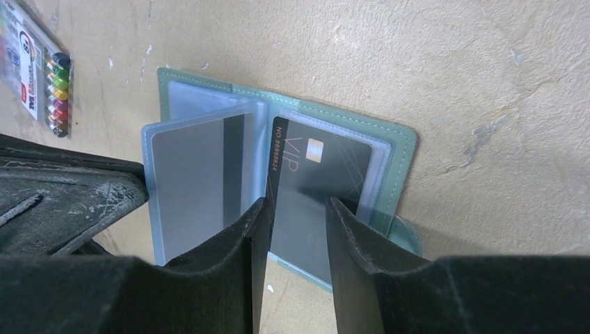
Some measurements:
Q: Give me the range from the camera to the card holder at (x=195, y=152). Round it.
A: Its depth is about 13 centimeters.
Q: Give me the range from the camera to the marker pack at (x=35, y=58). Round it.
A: Its depth is about 27 centimeters.
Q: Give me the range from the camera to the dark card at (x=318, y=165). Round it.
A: Its depth is about 15 centimeters.
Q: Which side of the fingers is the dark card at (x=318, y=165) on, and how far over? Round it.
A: Something like 1 centimeter right.
